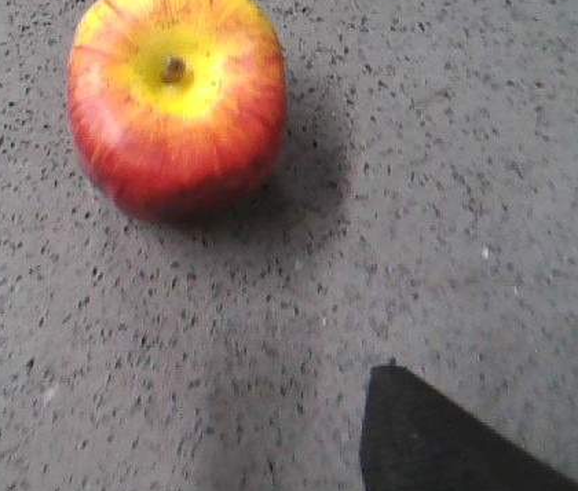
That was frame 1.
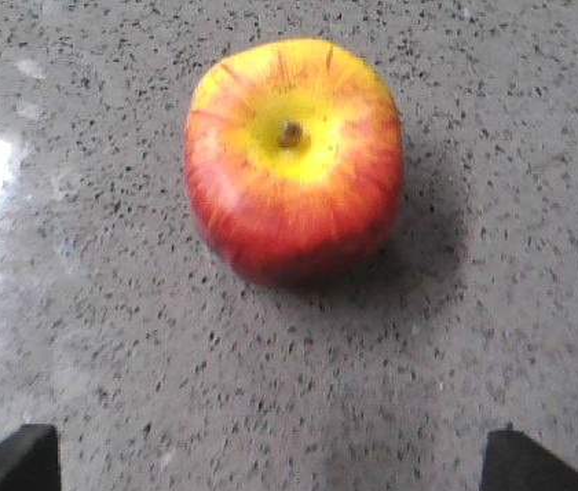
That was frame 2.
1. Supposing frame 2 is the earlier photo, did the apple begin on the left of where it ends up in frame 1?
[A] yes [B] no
[B] no
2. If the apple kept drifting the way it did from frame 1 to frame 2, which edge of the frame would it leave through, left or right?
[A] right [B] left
[A] right
